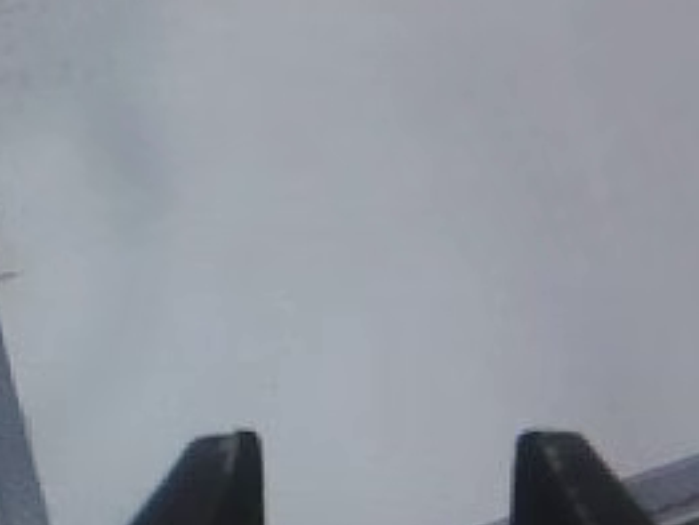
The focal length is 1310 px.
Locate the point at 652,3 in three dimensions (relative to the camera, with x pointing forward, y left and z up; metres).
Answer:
(0.374, -0.087, 0.075)

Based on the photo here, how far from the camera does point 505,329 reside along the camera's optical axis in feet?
1.130

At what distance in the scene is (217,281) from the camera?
0.338m

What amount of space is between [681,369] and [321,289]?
97 mm

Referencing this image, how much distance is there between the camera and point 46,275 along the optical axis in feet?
1.092

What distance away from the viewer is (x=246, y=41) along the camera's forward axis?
355 mm

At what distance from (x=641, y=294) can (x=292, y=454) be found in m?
0.103

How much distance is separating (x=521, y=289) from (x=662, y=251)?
4.1 cm

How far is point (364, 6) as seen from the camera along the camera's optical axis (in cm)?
36.2

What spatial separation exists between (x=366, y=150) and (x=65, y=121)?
0.262ft

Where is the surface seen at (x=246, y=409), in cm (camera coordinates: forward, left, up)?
(33.1, 2.6, -3.7)

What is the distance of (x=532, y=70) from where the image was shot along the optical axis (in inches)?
14.32

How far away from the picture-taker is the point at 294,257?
342mm

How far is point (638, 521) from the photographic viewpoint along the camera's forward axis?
101 millimetres

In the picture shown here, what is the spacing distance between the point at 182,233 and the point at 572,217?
105 mm

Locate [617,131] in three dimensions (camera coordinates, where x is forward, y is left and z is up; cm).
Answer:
(36.2, -7.5, 3.6)

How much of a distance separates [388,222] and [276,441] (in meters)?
0.064

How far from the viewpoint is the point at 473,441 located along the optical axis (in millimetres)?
336
